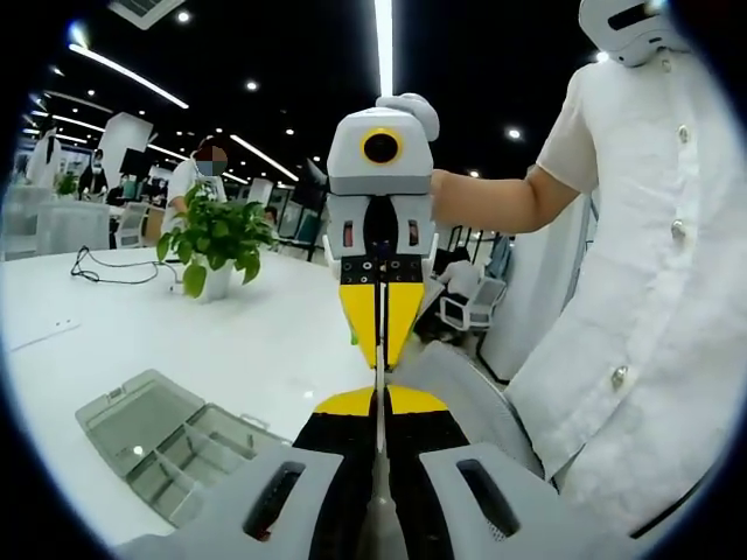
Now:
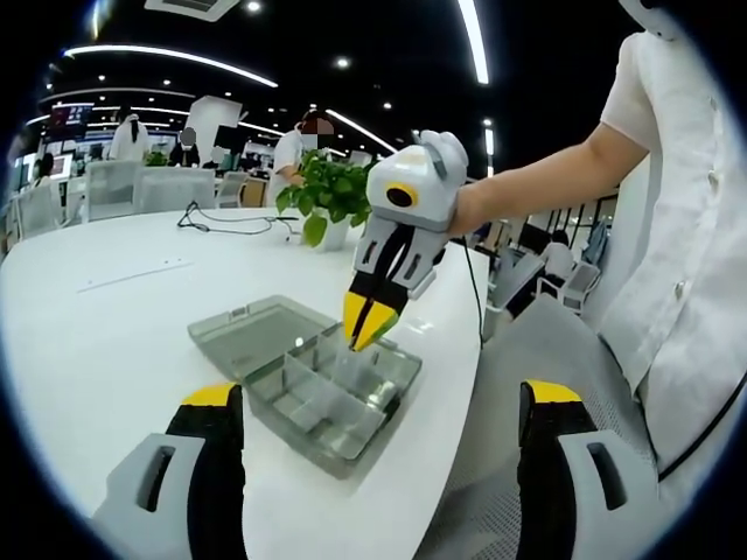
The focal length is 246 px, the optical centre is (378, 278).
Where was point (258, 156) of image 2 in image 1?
[164, 183]
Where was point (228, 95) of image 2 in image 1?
[141, 113]
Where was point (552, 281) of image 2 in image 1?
[456, 300]
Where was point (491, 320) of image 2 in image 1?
hidden
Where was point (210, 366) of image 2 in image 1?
[99, 457]
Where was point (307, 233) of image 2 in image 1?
[187, 283]
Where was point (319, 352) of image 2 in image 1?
[192, 440]
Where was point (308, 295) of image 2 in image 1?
[185, 361]
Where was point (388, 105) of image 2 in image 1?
[290, 131]
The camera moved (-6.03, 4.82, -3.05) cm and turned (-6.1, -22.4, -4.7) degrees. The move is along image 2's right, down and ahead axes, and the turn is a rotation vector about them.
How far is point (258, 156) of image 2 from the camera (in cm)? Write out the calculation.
In image 1: (164, 183)
Lens distortion: too large to triangulate
Depth ~ 432.1 cm
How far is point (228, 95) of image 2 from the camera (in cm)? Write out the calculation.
In image 1: (141, 113)
Lens distortion: too large to triangulate
Depth ~ 345.3 cm
